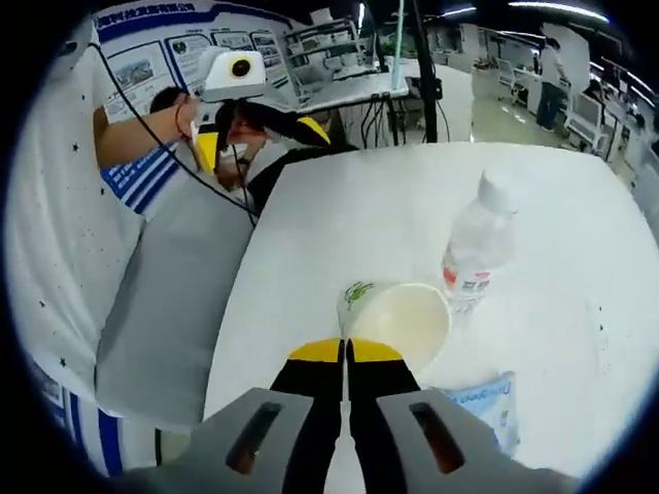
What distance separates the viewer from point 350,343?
0.330ft

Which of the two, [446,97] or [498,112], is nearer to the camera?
[446,97]

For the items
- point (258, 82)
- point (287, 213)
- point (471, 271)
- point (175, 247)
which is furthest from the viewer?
point (287, 213)

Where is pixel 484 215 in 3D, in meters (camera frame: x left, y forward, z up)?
(-0.097, 0.123, 0.016)

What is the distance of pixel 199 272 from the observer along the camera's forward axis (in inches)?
11.99

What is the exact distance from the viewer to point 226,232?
36.9cm

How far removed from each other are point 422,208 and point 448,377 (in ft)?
0.852

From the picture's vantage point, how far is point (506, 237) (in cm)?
12.2

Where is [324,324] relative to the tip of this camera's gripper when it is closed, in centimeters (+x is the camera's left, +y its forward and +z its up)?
(3.1, 12.6, -5.0)

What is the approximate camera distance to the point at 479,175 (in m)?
0.364

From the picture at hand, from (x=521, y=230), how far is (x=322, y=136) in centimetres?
33.1

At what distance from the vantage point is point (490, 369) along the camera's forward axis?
166 millimetres

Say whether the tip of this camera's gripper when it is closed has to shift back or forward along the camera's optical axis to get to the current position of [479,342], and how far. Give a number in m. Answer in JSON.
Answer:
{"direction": "forward", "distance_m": 0.064}

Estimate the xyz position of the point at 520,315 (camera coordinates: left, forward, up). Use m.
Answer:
(-0.225, 0.190, -0.095)

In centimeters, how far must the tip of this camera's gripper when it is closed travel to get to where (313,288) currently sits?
17.1

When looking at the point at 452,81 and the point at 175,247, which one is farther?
the point at 452,81

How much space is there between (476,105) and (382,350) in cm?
400.8

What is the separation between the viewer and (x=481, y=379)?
16.3 cm

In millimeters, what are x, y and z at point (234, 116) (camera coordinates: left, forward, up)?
(137, 221, 158)

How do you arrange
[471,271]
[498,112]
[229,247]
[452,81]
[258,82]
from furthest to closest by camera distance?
[498,112]
[452,81]
[229,247]
[258,82]
[471,271]

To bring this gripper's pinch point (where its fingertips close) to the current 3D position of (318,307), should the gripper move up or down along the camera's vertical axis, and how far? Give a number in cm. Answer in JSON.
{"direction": "down", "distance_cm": 3.2}

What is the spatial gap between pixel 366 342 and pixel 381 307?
0.023 meters

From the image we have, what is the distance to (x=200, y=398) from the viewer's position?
0.233 m

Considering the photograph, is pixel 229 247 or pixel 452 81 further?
pixel 452 81

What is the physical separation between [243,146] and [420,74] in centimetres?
84.9

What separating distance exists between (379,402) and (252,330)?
263 millimetres

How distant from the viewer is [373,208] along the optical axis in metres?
0.367
